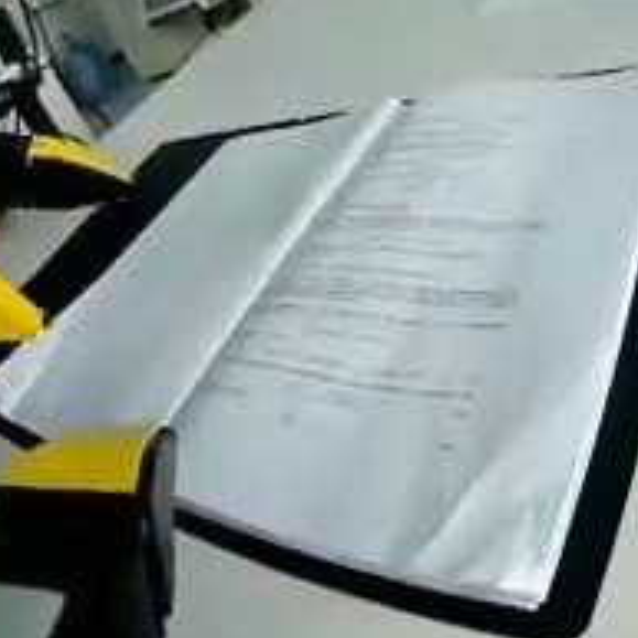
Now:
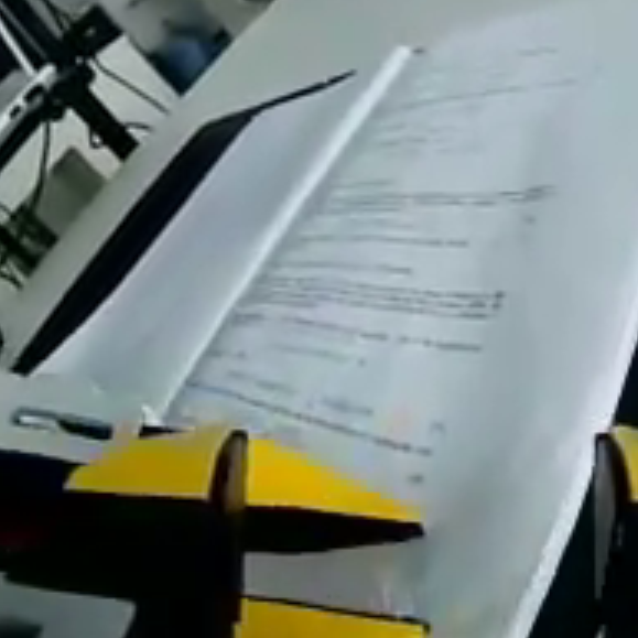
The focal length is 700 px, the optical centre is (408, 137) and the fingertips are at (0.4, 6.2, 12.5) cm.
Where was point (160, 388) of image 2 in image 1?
[191, 362]
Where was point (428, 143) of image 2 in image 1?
[433, 178]
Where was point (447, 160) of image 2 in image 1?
[454, 192]
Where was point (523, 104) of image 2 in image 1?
[516, 157]
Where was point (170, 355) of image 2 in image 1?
[194, 336]
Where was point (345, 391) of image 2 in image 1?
[391, 364]
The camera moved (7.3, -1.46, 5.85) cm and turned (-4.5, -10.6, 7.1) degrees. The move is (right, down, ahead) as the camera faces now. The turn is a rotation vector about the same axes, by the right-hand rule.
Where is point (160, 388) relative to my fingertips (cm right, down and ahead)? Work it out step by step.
Match in image 1: (191, 362)
Lens distortion: noticeable, but triangulation still works here
With the camera's turn undone = (191, 362) rotated by (4.5, 10.6, -7.1) degrees = (354, 312)
Parallax in x = 354 − 160 = 194 px
Pixels from centre = 354 − 408 = -54 px
Depth = (focal length × move right − pixels from centre × move ahead) / parallax = (700 × 7.3 − (-54) × 5.85) / 194 = (5110 − (-315.9)) / 194 = 5425.9 / 194 = 28.0 cm
Right of the camera ≈ -10.9 cm
Down from the camera ≈ 11.0 cm
From the fingertips = (right, down, depth) − fingertips = (-10.9, 11.0, 28.0) − (0.4, 6.2, 12.5) = (-11.3, 4.8, 15.5) cm
Would the fingertips close on that exact spot? no
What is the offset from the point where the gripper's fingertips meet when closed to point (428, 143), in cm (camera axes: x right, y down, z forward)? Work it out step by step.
Match in image 1: (433, 178)
Lens distortion: small
With the camera's turn undone = (433, 178) rotated by (4.5, 10.6, -7.1) degrees = (566, 112)
Parallax in x = 566 − 428 = 138 px
Pixels from centre = 566 − 408 = 158 px
Depth = (focal length × move right − pixels from centre × move ahead) / parallax = (700 × 7.3 − 158 × 5.85) / 138 = (5110 − 924.3) / 138 = 4185.7 / 138 = 30.3 cm
Right of the camera = (x − centre x) × depth / focal length = (428 − 408) × 30.3 / 700 = 0.9 cm
Down from the camera = (y − centre y) × depth / focal length = (143 − 137) × 30.3 / 700 = 0.3 cm
From the fingertips = (right, down, depth) − fingertips = (0.9, 0.3, 30.3) − (0.4, 6.2, 12.5) = (0.5, -5.9, 17.8) cm
Would the fingertips close on that exact spot? no
